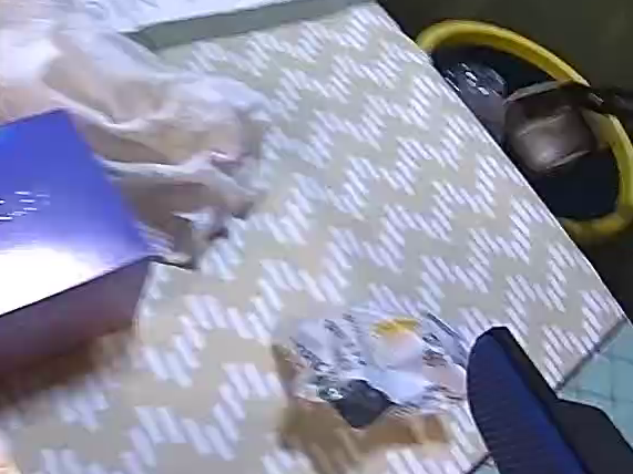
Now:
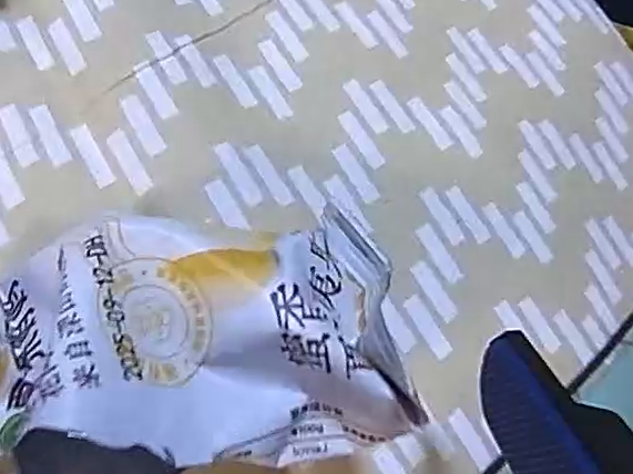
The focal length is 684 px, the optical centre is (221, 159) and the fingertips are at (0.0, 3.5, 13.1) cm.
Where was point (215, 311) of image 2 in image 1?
[394, 345]
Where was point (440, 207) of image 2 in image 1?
[469, 317]
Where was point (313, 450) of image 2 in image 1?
[433, 408]
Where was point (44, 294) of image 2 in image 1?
[318, 339]
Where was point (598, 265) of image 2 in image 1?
[549, 348]
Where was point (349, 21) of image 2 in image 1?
[422, 224]
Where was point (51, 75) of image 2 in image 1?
[286, 245]
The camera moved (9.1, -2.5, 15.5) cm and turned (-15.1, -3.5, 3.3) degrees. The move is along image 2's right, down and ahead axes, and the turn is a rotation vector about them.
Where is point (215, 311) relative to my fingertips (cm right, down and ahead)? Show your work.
Same point in image 1: (394, 345)
Lens distortion: too large to triangulate
Estimated depth ≈ 11.1 cm
Right of the camera = (x − centre x) × depth ÷ focal length = (215 − 221) × 11.1 ÷ 684 = -0.1 cm
Down from the camera = (y − centre y) × depth ÷ focal length = (311 − 159) × 11.1 ÷ 684 = 2.5 cm
Offset = (right, down, depth) − fingertips = (-0.1, 2.5, 11.1) − (0.0, 3.5, 13.1) = (-0.1, -1.0, -2.0) cm
Is that point where the fingertips would close? maybe
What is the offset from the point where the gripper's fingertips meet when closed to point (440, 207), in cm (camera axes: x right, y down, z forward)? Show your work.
Same point in image 1: (469, 317)
Lens distortion: too large to triangulate
Estimated depth ≈ 16.6 cm
Right of the camera ≈ 5.5 cm
Down from the camera ≈ 1.2 cm
Offset = (right, down, depth) − fingertips = (5.5, 1.2, 16.6) − (0.0, 3.5, 13.1) = (5.5, -2.3, 3.5) cm
Is that point where the fingertips would close? no
